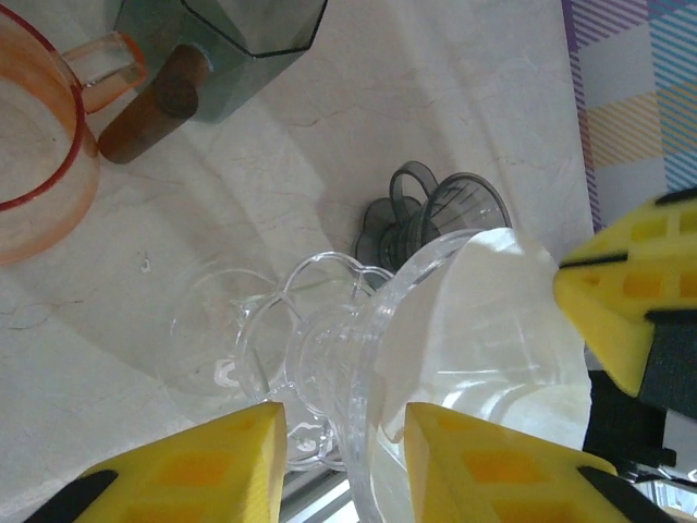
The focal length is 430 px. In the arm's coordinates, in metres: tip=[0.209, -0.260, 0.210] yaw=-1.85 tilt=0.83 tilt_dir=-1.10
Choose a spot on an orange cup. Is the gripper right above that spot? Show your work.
Orange cup: at (33, 162)
Spot straight below the gripper: (131, 346)
Error right in the picture ≈ -0.049 m
Error up in the picture ≈ 0.096 m
Picture right, in the arm's axes = (cos(yaw), sin(yaw)) = (cos(-1.85), sin(-1.85)) = (-0.276, -0.961)
Picture up, in the arm's axes = (-sin(yaw), cos(yaw)) = (0.961, -0.276)
Move = error right × picture right + error up × picture up = -0.049 × (-0.276, -0.961) + 0.096 × (0.961, -0.276) = (0.106, 0.021) m
Target = tip + move = (0.209, -0.260) + (0.106, 0.021) = (0.315, -0.239) m
Distance to move = √(0.106² + 0.021²) = 0.108 m
Lined up (within 0.02 m)? 0.108 ≥ 0.02, so no
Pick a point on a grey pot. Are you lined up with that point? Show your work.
Grey pot: at (218, 33)
Spot straight below the gripper: (131, 346)
Error right in the picture ≈ 0.008 m
Error up in the picture ≈ 0.139 m
Picture right, in the arm's axes = (cos(yaw), sin(yaw)) = (cos(-1.85), sin(-1.85)) = (-0.276, -0.961)
Picture up, in the arm's axes = (-sin(yaw), cos(yaw)) = (0.961, -0.276)
Move = error right × picture right + error up × picture up = 0.008 × (-0.276, -0.961) + 0.139 × (0.961, -0.276) = (0.131, -0.046) m
Target = tip + move = (0.209, -0.260) + (0.131, -0.046) = (0.340, -0.306) m
Distance to move = √(0.131² + (-0.046)²) = 0.139 m
Lined up (within 0.02 m)? 0.139 ≥ 0.02, so no
